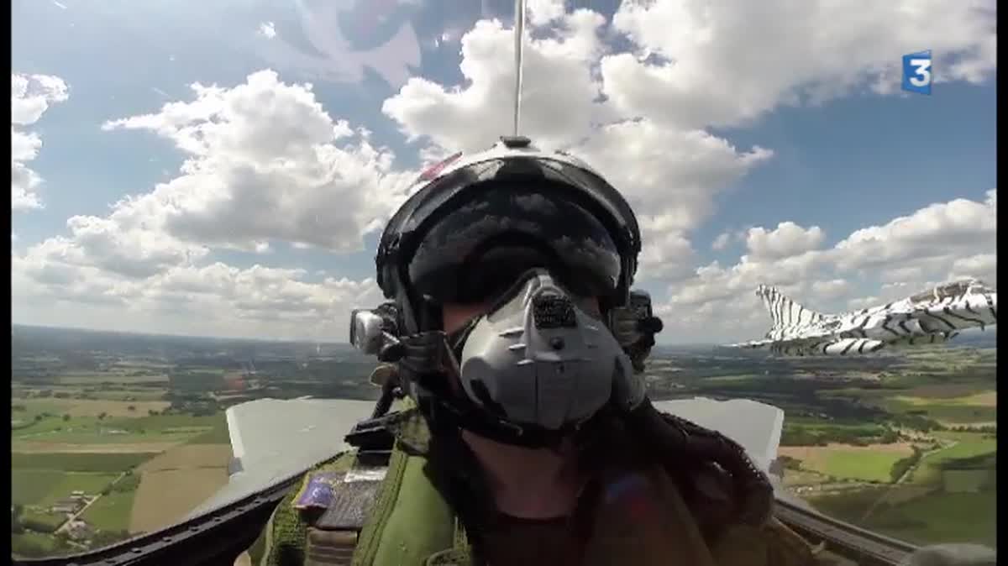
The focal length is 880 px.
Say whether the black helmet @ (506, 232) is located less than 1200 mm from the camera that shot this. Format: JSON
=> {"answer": true}
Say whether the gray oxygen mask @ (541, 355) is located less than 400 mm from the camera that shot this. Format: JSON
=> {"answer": false}
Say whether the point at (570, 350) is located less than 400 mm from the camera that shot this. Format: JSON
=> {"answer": false}
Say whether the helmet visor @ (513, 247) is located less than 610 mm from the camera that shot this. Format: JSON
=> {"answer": false}
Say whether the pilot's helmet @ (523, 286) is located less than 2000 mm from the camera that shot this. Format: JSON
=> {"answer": true}
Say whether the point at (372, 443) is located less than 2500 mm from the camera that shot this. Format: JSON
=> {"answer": true}
